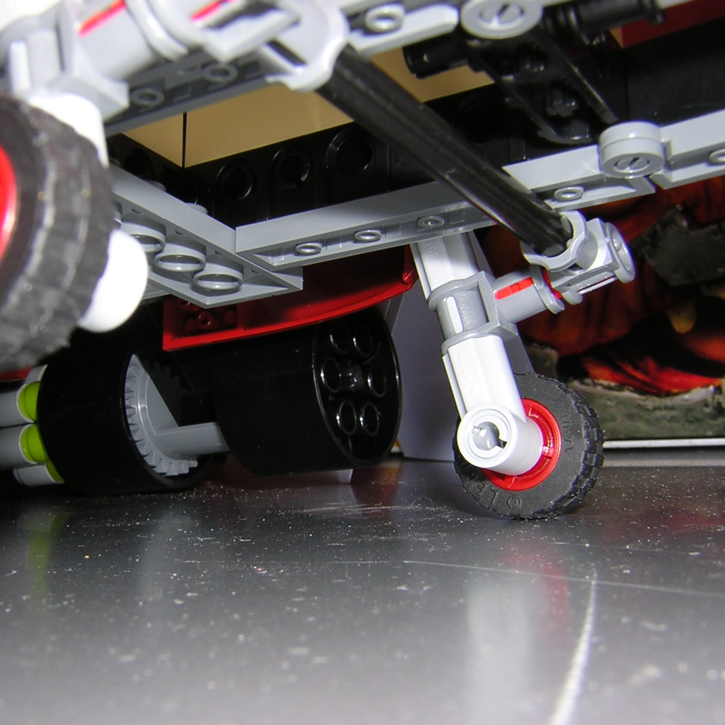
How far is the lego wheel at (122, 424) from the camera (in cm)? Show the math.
Opposite edges: (76, 339), (179, 489)
Real size ≈ 3.5 cm
Size in the image = √((179 − 76)² + (489 − 339)²) = 182 px
Focal length ≈ 1120 px
Distance = focal length × real size / size in the image = 1120 × 3.5 / 182 = 21.5 cm
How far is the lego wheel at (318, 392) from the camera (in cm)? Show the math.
Opposite edges: (216, 420), (399, 373)
Real size ≈ 3.3 cm
Size in the image = √((399 − 216)² + (420 − 373)²) = 189 px
Distance = focal length × real size / size in the image = 1120 × 3.3 / 189 = 19.6 cm
